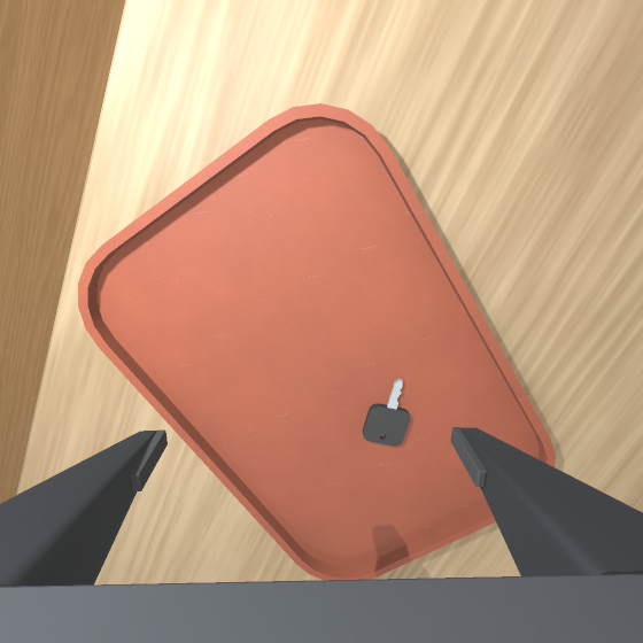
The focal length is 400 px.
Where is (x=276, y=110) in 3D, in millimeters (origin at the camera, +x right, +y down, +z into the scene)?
(-23, -106, 199)

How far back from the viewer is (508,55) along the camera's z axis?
0.191 m

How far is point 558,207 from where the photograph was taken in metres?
0.214

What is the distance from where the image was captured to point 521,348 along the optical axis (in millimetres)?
242

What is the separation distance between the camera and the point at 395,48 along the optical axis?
0.625 ft

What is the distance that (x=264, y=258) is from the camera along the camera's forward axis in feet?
0.725

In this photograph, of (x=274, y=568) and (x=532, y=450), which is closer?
(x=532, y=450)

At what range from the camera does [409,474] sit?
270mm

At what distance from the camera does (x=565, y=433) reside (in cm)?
26.2

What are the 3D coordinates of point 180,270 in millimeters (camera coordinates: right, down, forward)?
(-79, -29, 223)

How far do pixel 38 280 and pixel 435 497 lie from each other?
0.958 m

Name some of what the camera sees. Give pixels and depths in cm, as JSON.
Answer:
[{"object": "tray", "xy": [311, 341], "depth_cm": 23.8}, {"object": "key", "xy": [387, 420], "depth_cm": 25.1}]

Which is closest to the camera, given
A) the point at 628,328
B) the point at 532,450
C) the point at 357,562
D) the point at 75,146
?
the point at 628,328

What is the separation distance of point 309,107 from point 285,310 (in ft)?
0.345

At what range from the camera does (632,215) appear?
0.216 meters

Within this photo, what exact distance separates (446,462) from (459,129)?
203mm

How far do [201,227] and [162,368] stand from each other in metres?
0.090

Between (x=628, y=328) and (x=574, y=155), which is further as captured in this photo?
(x=628, y=328)
